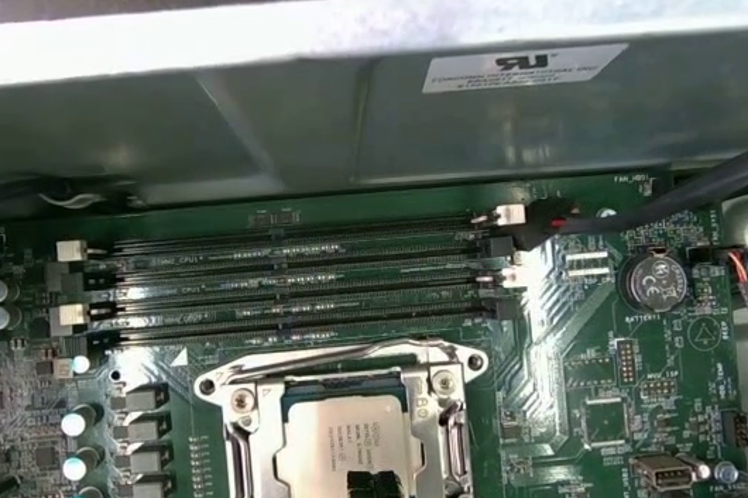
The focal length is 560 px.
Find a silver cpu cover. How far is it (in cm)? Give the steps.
Pixel: (311, 418)
Endpoints: (228, 458), (467, 437)
Size in the image = √((467 - 228)² + (458 - 437)²) = 240 px
Real size ≈ 8.2 cm
Distance = focal length × real size / size in the image = 560 × 8.2 / 240 = 19.1 cm
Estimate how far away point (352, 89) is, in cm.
9.7
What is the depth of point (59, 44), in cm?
4.8
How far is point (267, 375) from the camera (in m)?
0.19
